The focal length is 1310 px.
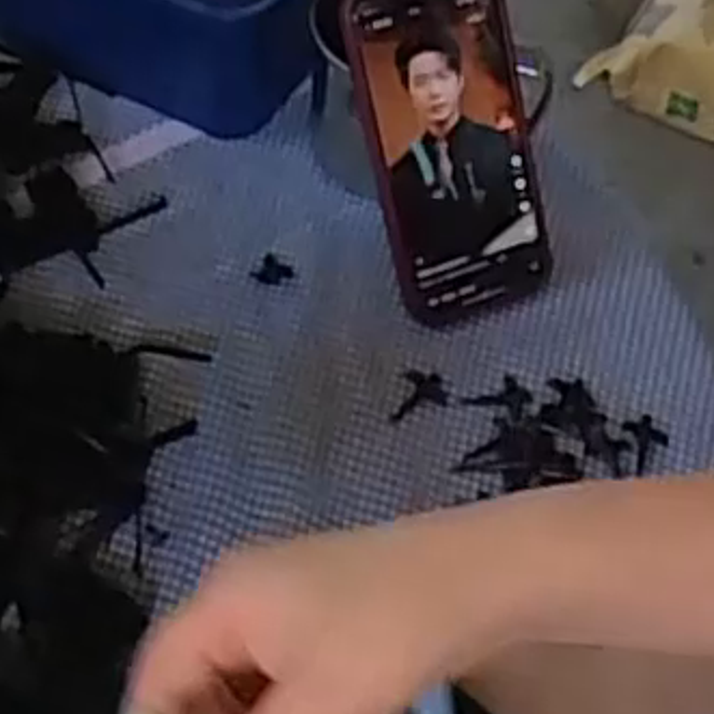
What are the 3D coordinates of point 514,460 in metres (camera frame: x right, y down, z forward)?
(0.071, 0.046, 0.593)

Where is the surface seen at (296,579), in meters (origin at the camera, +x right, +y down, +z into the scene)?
(-0.016, 0.060, 0.359)

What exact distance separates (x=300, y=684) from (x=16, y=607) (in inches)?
8.21

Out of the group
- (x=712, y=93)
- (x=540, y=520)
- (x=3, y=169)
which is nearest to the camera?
(x=540, y=520)

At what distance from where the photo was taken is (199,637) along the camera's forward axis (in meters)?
0.371

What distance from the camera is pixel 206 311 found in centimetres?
63.2

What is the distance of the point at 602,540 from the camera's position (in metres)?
0.353

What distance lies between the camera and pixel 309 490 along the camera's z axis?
1.922 ft

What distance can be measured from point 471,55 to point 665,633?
31.6 centimetres

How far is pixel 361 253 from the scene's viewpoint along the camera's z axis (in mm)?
660

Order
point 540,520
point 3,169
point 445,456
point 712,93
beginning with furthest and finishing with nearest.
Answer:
point 712,93
point 3,169
point 445,456
point 540,520

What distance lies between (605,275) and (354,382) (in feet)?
0.466

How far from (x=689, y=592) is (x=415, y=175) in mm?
297

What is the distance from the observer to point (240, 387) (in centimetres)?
60.7

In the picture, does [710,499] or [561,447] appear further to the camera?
[561,447]

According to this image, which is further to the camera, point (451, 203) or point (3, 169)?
point (3, 169)

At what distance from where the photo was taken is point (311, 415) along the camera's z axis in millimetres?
605

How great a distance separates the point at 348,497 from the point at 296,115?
0.244 m

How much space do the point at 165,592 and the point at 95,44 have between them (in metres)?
0.338

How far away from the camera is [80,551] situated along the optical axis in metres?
0.553

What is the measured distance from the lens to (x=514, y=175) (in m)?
0.629

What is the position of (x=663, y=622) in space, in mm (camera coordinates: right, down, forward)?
(84, 73, 365)
